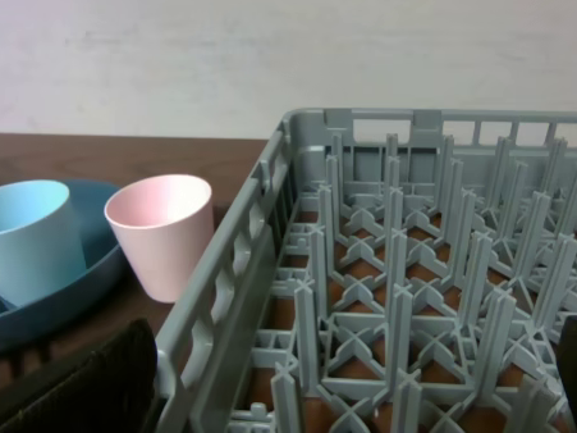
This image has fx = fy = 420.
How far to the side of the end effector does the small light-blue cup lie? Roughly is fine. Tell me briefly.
Looks like 0.22 metres to the left.
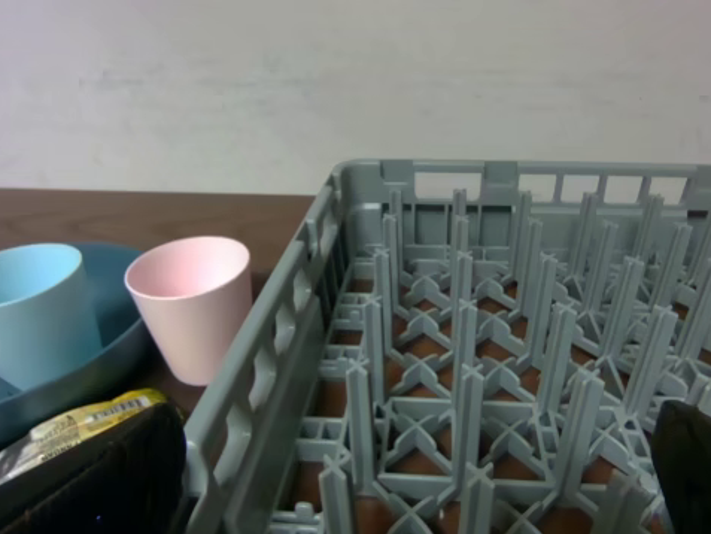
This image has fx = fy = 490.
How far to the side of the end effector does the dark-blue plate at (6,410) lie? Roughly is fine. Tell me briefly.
Looks like 0.22 metres to the left.
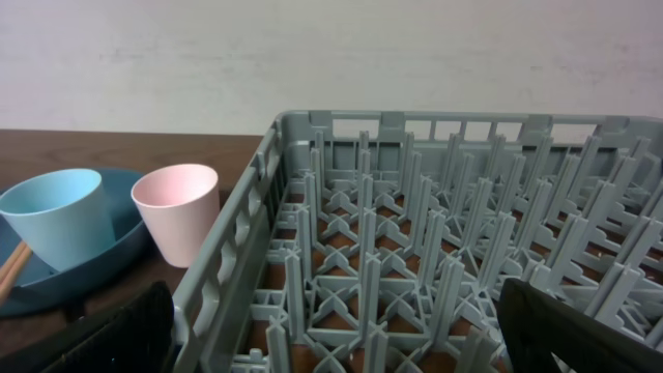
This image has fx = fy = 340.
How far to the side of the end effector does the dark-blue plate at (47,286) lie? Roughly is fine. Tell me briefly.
Looks like 0.22 metres to the left.
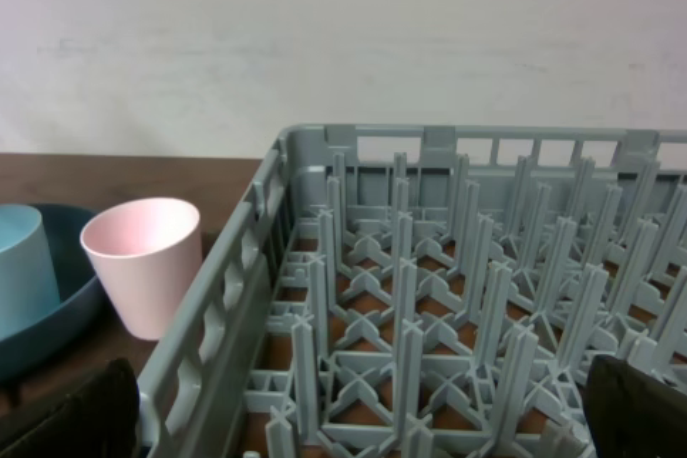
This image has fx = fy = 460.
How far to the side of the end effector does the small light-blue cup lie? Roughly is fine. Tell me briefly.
Looks like 0.22 metres to the left.
